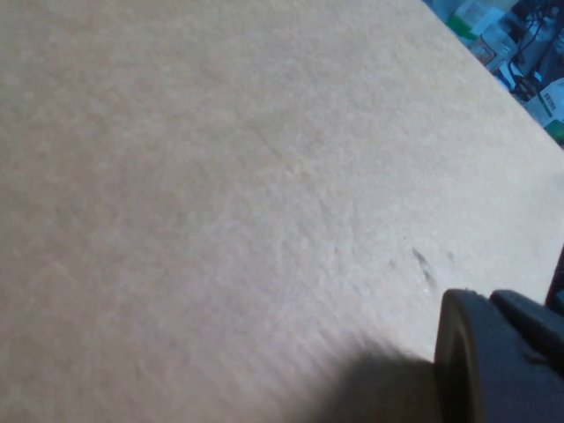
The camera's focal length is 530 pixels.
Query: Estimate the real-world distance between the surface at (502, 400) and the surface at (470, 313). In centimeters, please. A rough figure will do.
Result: The distance is about 3 centimeters.
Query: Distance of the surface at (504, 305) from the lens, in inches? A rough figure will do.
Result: 4 inches from the camera.
